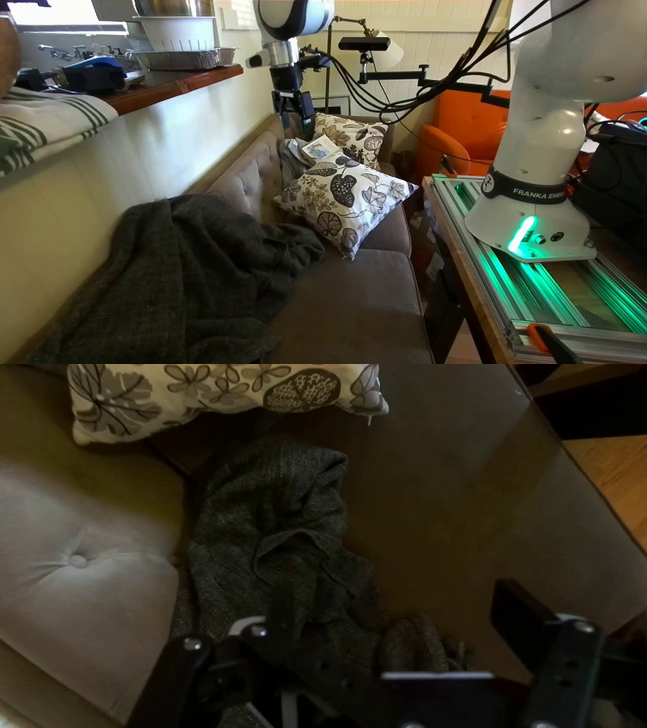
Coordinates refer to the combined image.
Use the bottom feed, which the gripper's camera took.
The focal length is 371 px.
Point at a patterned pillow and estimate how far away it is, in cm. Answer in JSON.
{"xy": [228, 394], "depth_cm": 46.5}
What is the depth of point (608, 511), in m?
0.702
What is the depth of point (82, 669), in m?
0.397
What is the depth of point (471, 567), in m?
0.680
